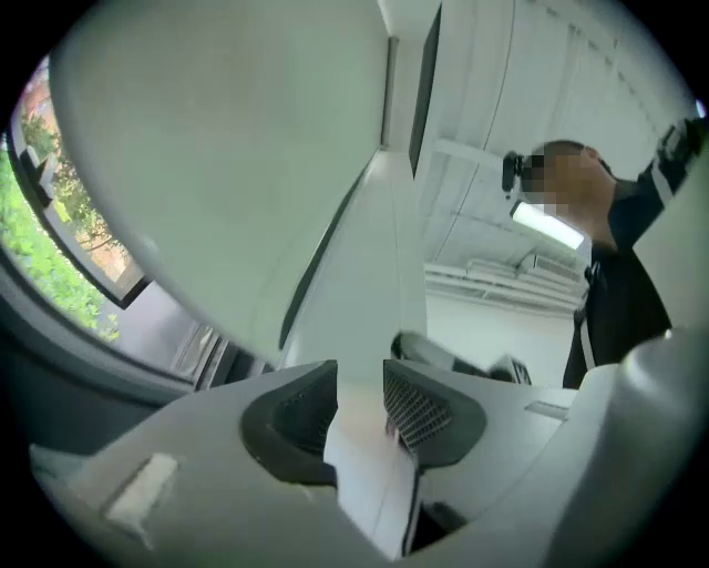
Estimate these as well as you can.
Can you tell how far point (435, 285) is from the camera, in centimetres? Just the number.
198.0
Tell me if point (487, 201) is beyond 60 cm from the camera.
yes
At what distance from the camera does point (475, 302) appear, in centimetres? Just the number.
191.5
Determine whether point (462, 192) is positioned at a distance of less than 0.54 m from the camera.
no
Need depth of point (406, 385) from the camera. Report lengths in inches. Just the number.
3.2
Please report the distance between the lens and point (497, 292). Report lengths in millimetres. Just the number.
1707
